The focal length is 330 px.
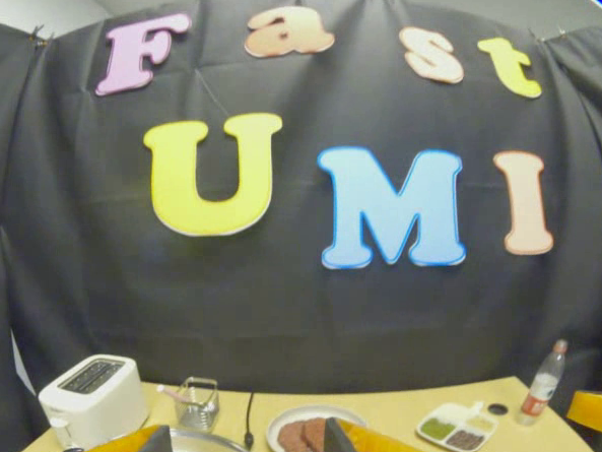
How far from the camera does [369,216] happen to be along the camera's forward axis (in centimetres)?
79.0

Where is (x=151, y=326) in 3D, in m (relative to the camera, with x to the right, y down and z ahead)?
(-0.391, 0.296, 0.748)

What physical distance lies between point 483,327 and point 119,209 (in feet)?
3.57

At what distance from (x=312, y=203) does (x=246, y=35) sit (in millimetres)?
612

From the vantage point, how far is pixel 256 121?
0.79m

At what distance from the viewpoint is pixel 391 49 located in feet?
2.70

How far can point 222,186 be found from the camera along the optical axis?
0.77 m

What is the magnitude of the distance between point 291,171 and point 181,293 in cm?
44.3

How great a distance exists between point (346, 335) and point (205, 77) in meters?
0.87

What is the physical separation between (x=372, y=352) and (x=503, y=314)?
1.434ft

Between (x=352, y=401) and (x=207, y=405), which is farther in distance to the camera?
(x=352, y=401)

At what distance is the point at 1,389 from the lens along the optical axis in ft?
1.67

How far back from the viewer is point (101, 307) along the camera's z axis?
0.73m

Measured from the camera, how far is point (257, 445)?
0.53m

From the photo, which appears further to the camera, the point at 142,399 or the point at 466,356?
the point at 466,356

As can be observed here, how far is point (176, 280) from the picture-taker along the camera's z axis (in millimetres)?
756

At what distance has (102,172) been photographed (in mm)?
745

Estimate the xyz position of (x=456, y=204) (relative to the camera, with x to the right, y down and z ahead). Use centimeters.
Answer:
(42.3, -7.8, 80.9)

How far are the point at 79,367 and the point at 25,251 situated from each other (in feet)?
1.58

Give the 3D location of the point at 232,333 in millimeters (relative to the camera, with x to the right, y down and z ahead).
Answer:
(-169, 309, 766)
